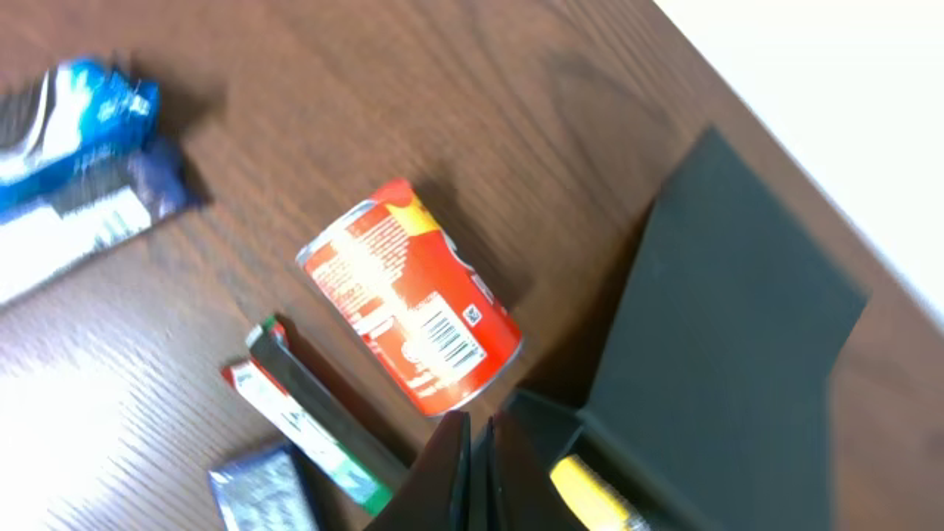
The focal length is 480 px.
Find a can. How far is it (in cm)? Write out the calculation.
Location: (410, 295)
Edges: (346, 214), (481, 389)
Apparent span = sqrt((481 - 346)**2 + (389 - 214)**2) = 221 px
Actual span ~ 10.1 cm
Depth = focal length * actual span / apparent span = 480 * 10.1 / 221 = 21.9 cm
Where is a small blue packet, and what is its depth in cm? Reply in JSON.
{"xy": [80, 118], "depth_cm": 20.7}
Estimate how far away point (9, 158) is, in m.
0.20
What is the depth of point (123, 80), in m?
0.21
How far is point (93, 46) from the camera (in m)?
0.25
